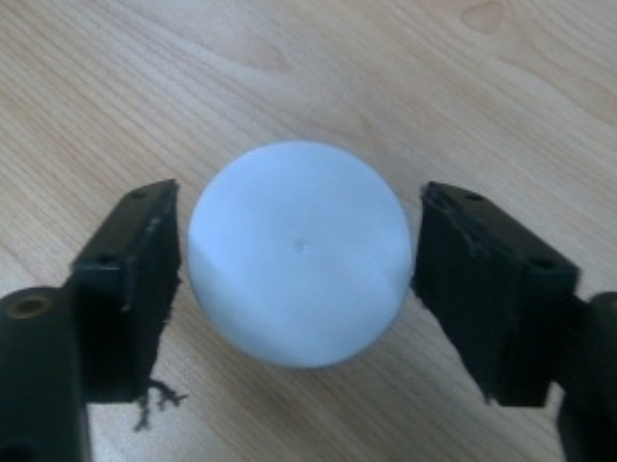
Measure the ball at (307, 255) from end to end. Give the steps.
Actual size: about 3.4 cm
Edges: (186, 255), (412, 255)
Size in the image = 412 - 186 = 226 px
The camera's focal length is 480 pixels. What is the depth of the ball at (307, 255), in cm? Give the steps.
Distance = focal length * actual size / size in the image = 480 * 3.4 / 226 = 7.2 cm
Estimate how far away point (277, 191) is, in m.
0.073
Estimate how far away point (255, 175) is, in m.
0.074
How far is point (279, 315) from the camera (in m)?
0.071
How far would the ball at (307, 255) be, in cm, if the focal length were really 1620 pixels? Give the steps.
Distance = focal length * actual size / size in the image = 1620 * 3.4 / 226 = 24.4 cm
